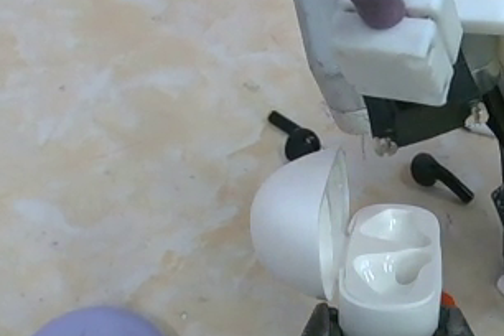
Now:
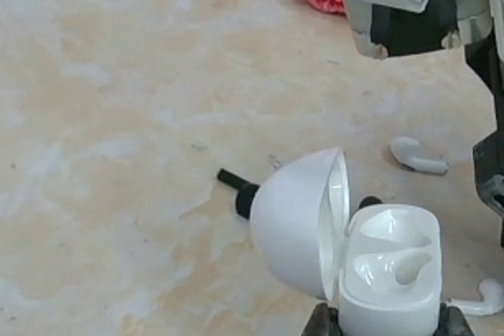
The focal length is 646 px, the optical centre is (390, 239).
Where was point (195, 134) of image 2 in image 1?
[247, 72]
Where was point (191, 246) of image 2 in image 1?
[238, 186]
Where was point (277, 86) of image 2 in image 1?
hidden
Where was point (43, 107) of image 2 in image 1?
[95, 31]
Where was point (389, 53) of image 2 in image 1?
moved
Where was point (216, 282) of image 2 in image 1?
hidden
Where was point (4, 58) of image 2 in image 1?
out of view
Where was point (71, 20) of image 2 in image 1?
out of view
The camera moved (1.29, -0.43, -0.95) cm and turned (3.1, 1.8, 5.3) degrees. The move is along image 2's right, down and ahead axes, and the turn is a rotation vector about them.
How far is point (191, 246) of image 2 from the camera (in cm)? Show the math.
Same point in image 1: (238, 186)
Lens distortion: small
With the camera's turn undone = (238, 186) rotated by (-3.1, -1.8, -5.3) degrees = (214, 236)
Disparity in x = 214 - 191 = 23 px
Pixels from centre = 214 - 390 = -176 px
Depth = (focal length × move right - pixels from centre × move ahead) / disparity = (646 × 1.29 - (-176) × (-0.95)) / 23 = (833.34 - 167.2) / 23 = 666.14 / 23 = 29.0 cm
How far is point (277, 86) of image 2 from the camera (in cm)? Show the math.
Same point in image 1: hidden, so can't triangulate
Depth by eye ≈ 36.0 cm
